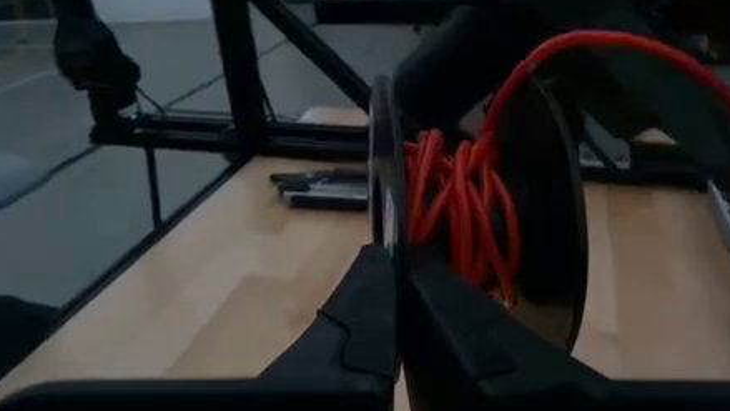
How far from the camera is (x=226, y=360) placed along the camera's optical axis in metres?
0.394

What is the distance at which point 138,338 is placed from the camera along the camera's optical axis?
1.375 feet

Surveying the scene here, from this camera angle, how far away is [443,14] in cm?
94.4

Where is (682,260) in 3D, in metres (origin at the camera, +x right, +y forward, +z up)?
(0.260, 0.453, -0.045)

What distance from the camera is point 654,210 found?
0.521 m

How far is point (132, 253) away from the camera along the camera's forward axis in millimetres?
519

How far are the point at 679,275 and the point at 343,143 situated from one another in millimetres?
387

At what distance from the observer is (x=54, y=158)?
2694mm

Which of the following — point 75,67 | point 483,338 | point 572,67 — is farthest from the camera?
point 75,67

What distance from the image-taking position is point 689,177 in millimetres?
546

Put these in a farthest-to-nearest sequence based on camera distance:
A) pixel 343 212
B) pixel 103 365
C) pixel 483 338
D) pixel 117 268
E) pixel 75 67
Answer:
pixel 75 67 > pixel 343 212 > pixel 117 268 > pixel 103 365 > pixel 483 338

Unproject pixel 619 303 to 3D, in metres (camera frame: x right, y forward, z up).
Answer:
(0.191, 0.417, -0.074)

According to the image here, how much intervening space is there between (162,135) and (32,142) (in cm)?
266.2

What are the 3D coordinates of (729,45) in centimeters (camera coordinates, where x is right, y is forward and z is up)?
(11.0, 16.3, 4.8)

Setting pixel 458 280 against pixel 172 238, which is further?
pixel 172 238

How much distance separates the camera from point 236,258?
19.84 inches

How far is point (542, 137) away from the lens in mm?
130

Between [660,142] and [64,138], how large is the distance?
3.074 metres

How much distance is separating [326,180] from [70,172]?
2490mm

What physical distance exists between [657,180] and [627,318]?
0.217 meters

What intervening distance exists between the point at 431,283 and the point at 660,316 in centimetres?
38.3

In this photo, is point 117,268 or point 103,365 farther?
point 117,268

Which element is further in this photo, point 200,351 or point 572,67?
point 200,351
